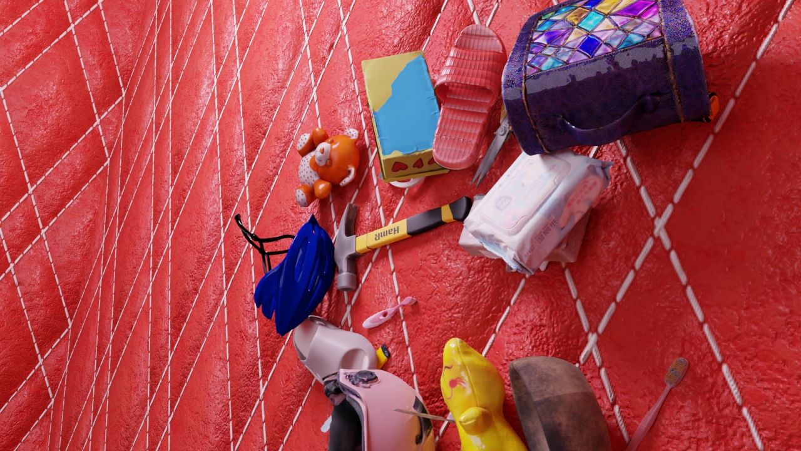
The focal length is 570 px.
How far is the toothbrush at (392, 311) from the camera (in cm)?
100.8
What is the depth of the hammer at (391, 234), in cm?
102.9
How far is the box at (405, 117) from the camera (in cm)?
100.1
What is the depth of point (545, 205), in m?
0.706
